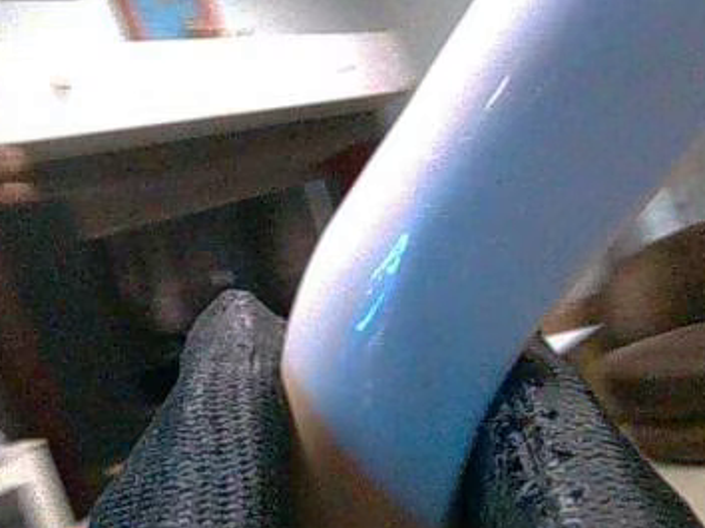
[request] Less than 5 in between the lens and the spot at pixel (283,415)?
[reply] Yes.
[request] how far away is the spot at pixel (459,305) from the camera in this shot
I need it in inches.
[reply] 3 in.
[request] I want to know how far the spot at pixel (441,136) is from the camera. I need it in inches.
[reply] 3 in.
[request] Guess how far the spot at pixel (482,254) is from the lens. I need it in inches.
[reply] 3 in.
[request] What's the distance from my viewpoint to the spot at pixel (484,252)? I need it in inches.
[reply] 3 in.
